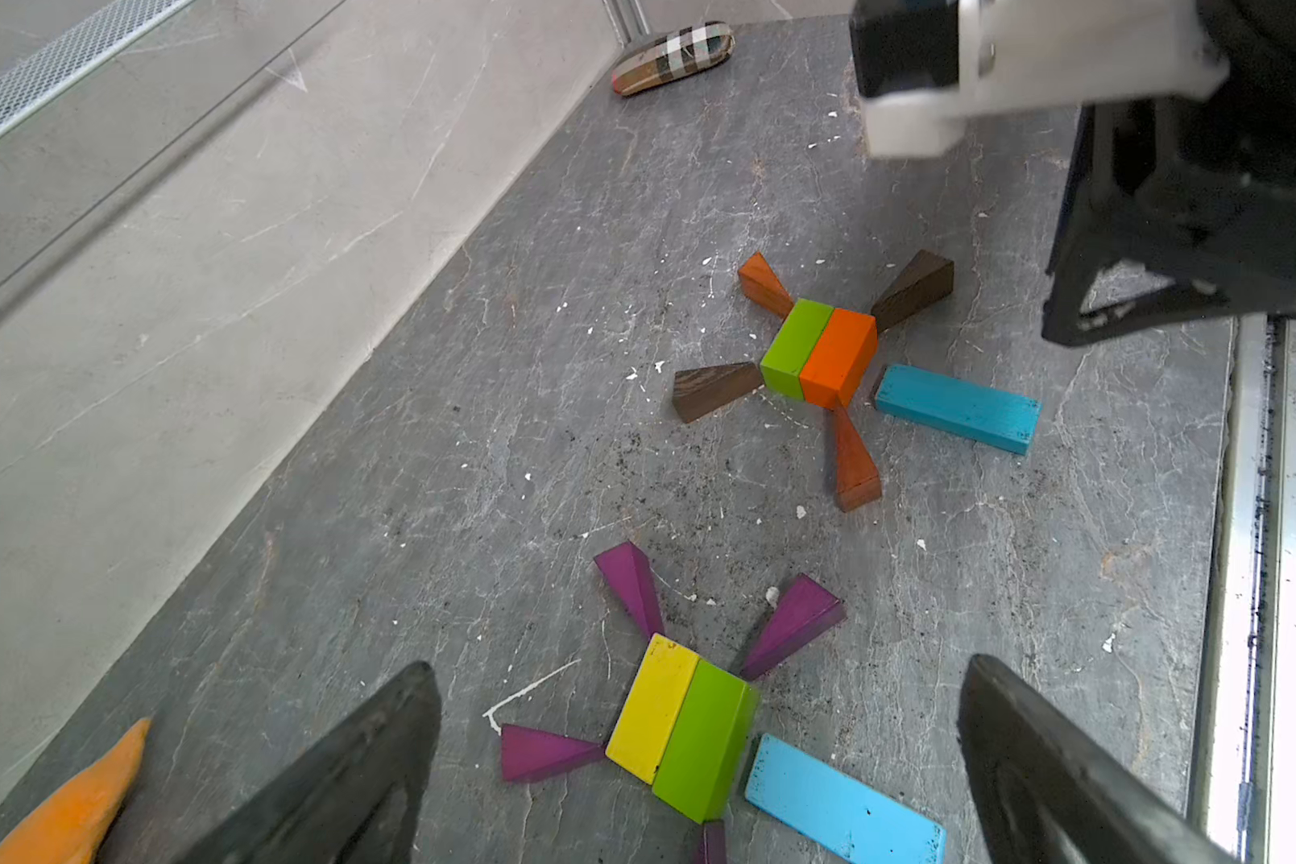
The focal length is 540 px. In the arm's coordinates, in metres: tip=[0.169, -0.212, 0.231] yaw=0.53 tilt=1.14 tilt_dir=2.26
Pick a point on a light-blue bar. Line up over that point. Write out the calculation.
Light-blue bar: pixel (846, 816)
Where the gripper would land: (842, 773)
Error right in the image ≈ -0.001 m
Error up in the image ≈ -0.015 m
Image right, in the arm's axes = (cos(yaw), sin(yaw)) = (cos(0.53), sin(0.53)) = (0.863, 0.506)
Image up, in the arm's axes = (-sin(yaw), cos(yaw)) = (-0.506, 0.863)
Move = error right * image right + error up * image up = -0.001 * (0.863, 0.506) + (-0.015) * (-0.506, 0.863) = (0.007, -0.013) m
Goal = tip + move = (0.169, -0.212) + (0.007, -0.013) = (0.176, -0.225) m
Distance to move = sqrt(0.007^2 + (-0.013)^2) = 0.015 m
Lined up before moving (within 0.02 m)? 0.015 < 0.02, so yes
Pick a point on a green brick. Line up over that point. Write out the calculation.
Green brick: pixel (705, 751)
Where the gripper would land: (842, 773)
Error right in the image ≈ -0.062 m
Error up in the image ≈ 0.009 m
Image right, in the arm's axes = (cos(yaw), sin(yaw)) = (cos(0.53), sin(0.53)) = (0.863, 0.506)
Image up, in the arm's axes = (-sin(yaw), cos(yaw)) = (-0.506, 0.863)
Move = error right * image right + error up * image up = -0.062 * (0.863, 0.506) + 0.009 * (-0.506, 0.863) = (-0.058, -0.024) m
Goal = tip + move = (0.169, -0.212) + (-0.058, -0.024) = (0.111, -0.236) m
Distance to move = sqrt((-0.058)^2 + (-0.024)^2) = 0.063 m
Lined up before moving (within 0.02 m)? 0.063 >= 0.02, so no
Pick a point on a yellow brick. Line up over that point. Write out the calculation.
Yellow brick: pixel (653, 711)
Where the gripper would land: (842, 773)
Error right in the image ≈ -0.090 m
Error up in the image ≈ 0.027 m
Image right, in the arm's axes = (cos(yaw), sin(yaw)) = (cos(0.53), sin(0.53)) = (0.863, 0.506)
Image up, in the arm's axes = (-sin(yaw), cos(yaw)) = (-0.506, 0.863)
Move = error right * image right + error up * image up = -0.090 * (0.863, 0.506) + 0.027 * (-0.506, 0.863) = (-0.091, -0.022) m
Goal = tip + move = (0.169, -0.212) + (-0.091, -0.022) = (0.078, -0.234) m
Distance to move = sqrt((-0.091)^2 + (-0.022)^2) = 0.094 m
Lined up before moving (within 0.02 m)? 0.094 >= 0.02, so no
